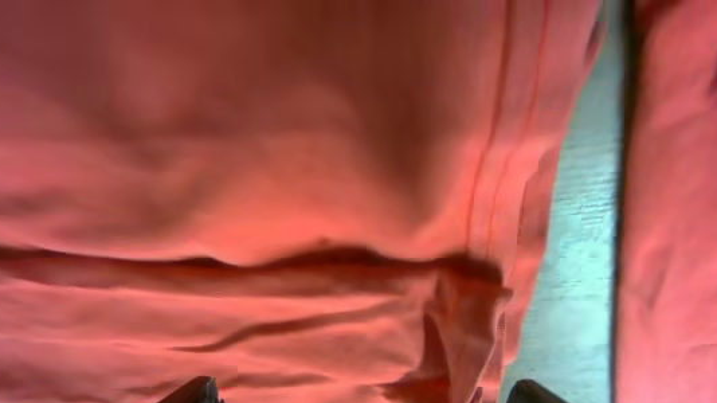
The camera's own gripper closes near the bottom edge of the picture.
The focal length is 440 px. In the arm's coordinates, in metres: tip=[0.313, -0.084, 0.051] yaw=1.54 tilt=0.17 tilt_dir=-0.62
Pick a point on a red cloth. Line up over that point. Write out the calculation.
Red cloth: at (708, 257)
Spot straight below the gripper: (378, 266)
Gap right in the image ~ 0.099 m
Gap up in the image ~ 0.006 m
Image right, in the arm's axes = (cos(yaw), sin(yaw)) = (cos(1.54), sin(1.54)) = (0.031, 1.000)
Image up, in the arm's axes = (-sin(yaw), cos(yaw)) = (-1.000, 0.031)
Move = gap right * image right + gap up * image up = 0.099 * (0.031, 1.000) + 0.006 * (-1.000, 0.031) = (-0.003, 0.099) m
Goal = tip + move = (0.313, -0.084) + (-0.003, 0.099) = (0.310, 0.015) m
Distance to move = sqrt((-0.003)**2 + 0.099**2) = 0.099 m
Already lined up (within 0.02 m)? 0.099 >= 0.02, so no
